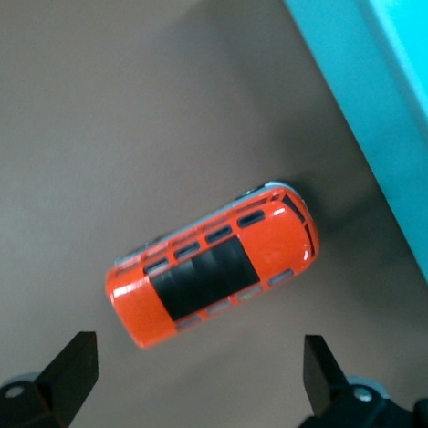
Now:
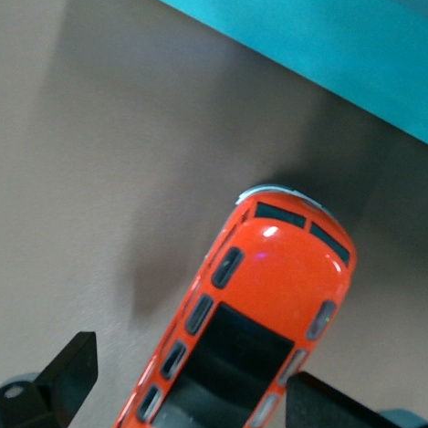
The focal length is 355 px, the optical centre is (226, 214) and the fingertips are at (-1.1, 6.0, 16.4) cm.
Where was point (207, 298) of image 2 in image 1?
[228, 229]
